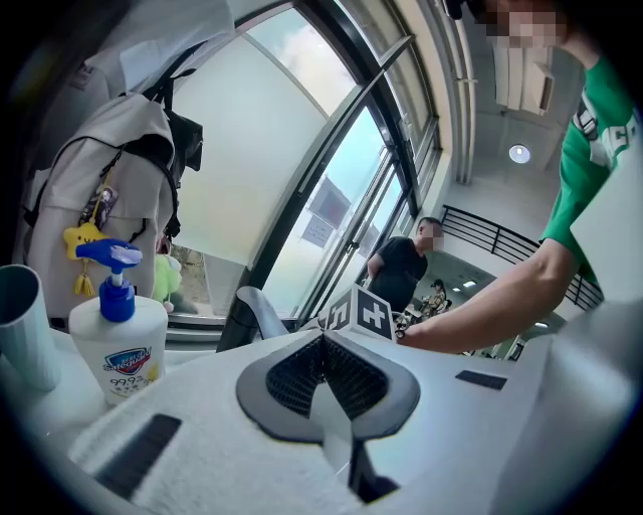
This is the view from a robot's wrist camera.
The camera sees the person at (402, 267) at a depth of 1.02 metres.
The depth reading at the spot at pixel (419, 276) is 1.08 metres.
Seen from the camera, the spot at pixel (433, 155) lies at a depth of 2.76 metres.
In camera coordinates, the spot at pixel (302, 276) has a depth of 1.43 metres.
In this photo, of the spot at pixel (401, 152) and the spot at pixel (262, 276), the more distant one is the spot at pixel (401, 152).
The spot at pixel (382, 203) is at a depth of 1.80 metres.
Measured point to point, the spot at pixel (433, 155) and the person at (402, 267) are 3.71 metres apart.
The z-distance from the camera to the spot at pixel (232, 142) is 0.63 metres.
